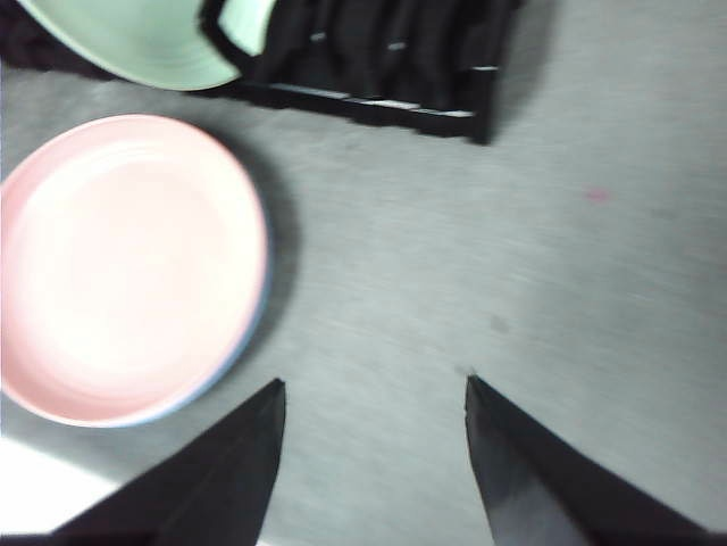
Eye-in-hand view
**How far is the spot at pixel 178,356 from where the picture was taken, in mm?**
About 320mm from the camera.

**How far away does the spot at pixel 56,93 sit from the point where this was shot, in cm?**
It's about 40.9cm away.

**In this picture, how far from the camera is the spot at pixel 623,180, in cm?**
It's roughly 31.0cm from the lens.

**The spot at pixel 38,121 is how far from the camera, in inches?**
About 16.0in from the camera.

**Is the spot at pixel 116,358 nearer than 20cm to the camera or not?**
no

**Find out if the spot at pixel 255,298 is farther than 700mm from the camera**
no

